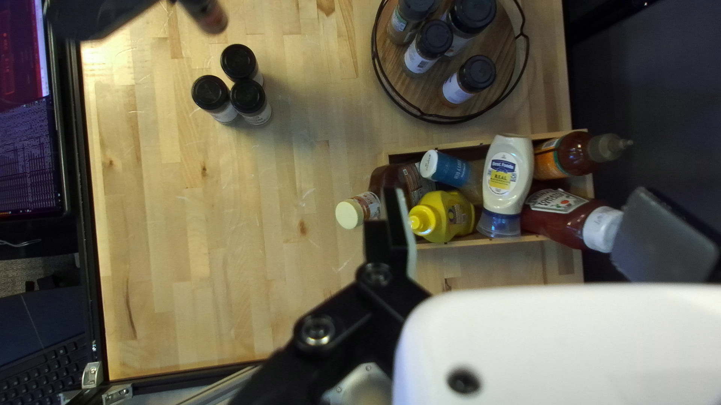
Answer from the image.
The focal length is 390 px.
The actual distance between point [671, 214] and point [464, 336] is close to 0.10 meters.
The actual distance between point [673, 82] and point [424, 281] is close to 0.54 meters.
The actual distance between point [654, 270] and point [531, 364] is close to 0.10 meters.
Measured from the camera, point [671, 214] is 0.13 meters away.
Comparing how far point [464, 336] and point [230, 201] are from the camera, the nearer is point [464, 336].
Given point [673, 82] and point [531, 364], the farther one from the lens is point [673, 82].
